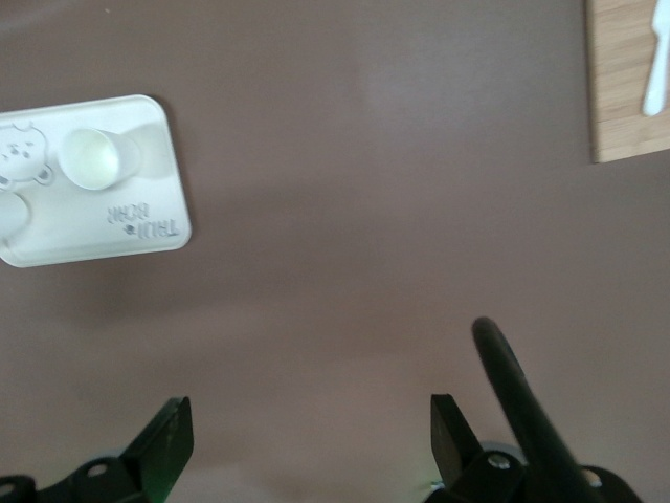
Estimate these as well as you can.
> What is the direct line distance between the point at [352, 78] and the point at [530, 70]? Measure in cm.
23.7 cm
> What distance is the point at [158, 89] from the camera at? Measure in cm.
55.9 cm
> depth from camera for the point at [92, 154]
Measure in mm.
551 mm
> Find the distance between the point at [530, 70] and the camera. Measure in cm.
53.4 cm
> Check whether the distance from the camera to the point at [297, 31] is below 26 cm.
no
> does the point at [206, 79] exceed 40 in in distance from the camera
no
